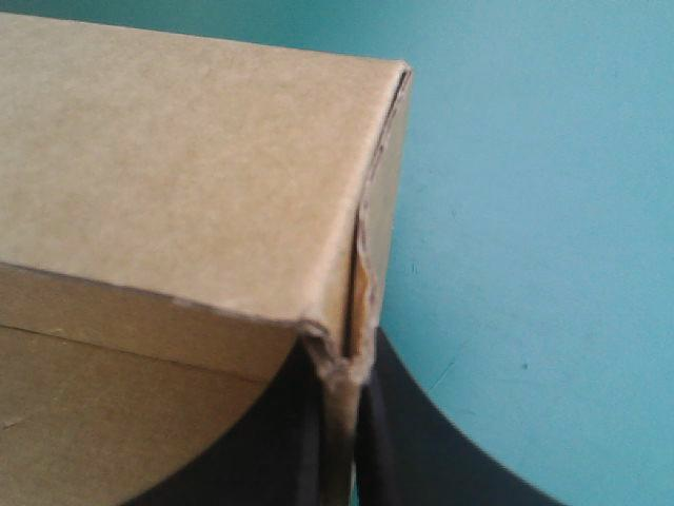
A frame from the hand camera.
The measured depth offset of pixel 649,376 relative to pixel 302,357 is 16 cm.
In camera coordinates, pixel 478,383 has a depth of 26 cm.
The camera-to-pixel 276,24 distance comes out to 31 cm.
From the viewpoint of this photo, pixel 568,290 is 27 cm away.
